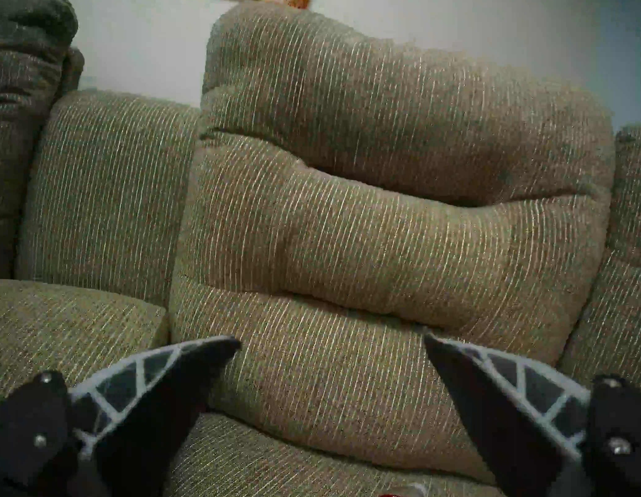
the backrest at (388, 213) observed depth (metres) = 0.423
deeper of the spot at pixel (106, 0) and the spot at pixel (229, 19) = spot at pixel (106, 0)
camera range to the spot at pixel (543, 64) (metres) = 0.937
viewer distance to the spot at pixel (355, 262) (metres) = 0.413
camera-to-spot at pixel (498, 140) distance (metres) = 0.406
